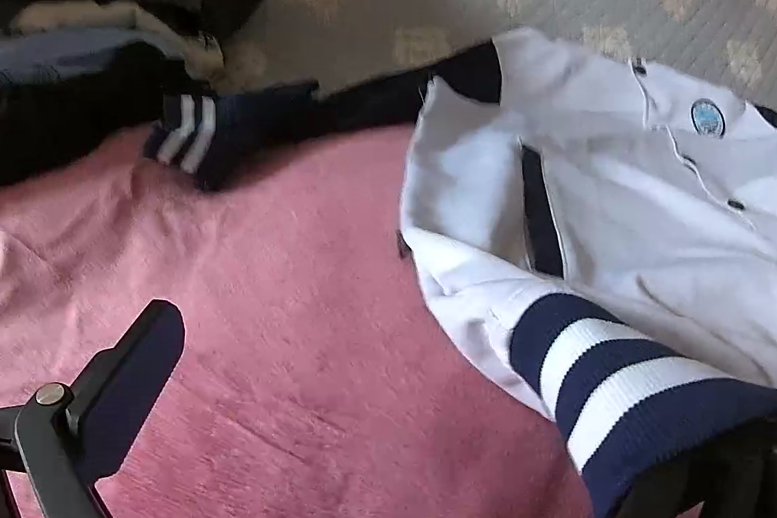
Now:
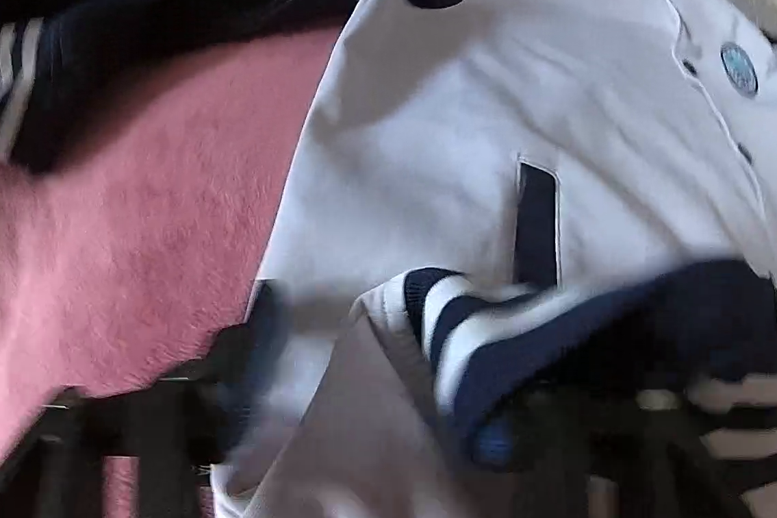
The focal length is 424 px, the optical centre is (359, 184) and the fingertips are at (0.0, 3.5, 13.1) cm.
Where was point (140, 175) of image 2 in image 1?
[305, 184]
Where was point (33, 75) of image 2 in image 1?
[213, 126]
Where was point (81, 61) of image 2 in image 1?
[245, 128]
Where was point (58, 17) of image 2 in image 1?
[224, 98]
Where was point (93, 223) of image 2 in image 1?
[272, 204]
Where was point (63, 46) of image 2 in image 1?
[236, 114]
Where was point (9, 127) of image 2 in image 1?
[196, 153]
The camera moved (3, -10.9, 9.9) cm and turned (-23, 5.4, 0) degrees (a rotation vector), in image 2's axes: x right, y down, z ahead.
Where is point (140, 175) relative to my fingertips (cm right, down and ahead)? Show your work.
In image 1: (305, 184)
Lens distortion: large, but it has little effect on this depth
Without the rotation = (305, 184) rotated by (23, -5.4, 0) degrees = (257, 2)
Parallax in y = 2 - 175 = -173 px
Pixels from centre = 2 - 184 = -182 px
Depth = (focal length · move down - pixels from centre · move ahead) / parallax = (424 · (-10.9) - (-182) · 9.9) / (-173) = (-4621.6 - (-1801.8)) / (-173) = -2819.8 / (-173) = 16.3 cm
Right of the camera ≈ -9.3 cm
Down from the camera ≈ -0.4 cm
Offset = (right, down, depth) - fingertips = (-9.3, -0.4, 16.3) - (0.0, 3.5, 13.1) = (-9.3, -3.9, 3.2) cm
Between the fingers? no
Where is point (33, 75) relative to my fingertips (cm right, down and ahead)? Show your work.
In image 1: (213, 126)
Lens distortion: too large to triangulate
Depth ≈ 17.3 cm
Right of the camera ≈ -17.6 cm
Down from the camera ≈ -5.9 cm
Offset = (right, down, depth) - fingertips = (-17.6, -5.9, 17.3) - (0.0, 3.5, 13.1) = (-17.6, -9.4, 4.2) cm
Between the fingers? no
